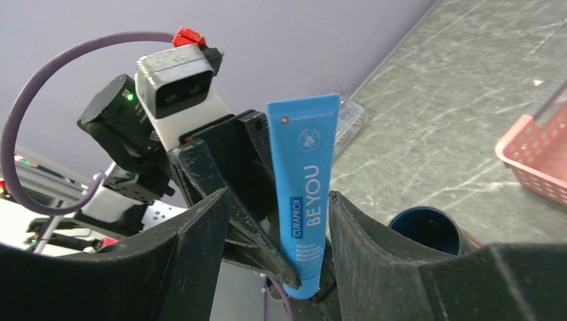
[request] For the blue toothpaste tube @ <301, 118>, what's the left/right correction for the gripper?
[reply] 13 millimeters to the right
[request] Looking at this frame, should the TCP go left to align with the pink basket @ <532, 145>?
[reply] no
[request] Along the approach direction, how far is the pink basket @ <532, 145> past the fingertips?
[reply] 169 millimeters
